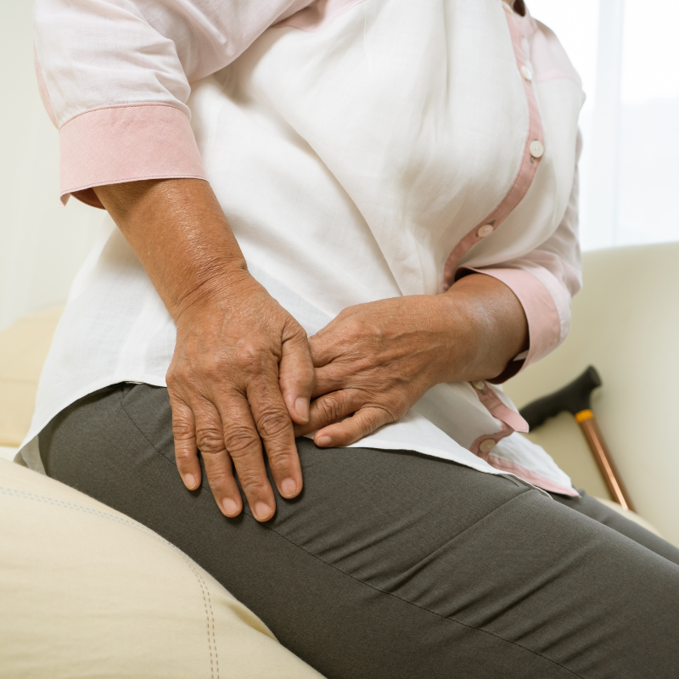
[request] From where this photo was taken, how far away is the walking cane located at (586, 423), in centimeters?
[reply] That's 74.8 centimeters.
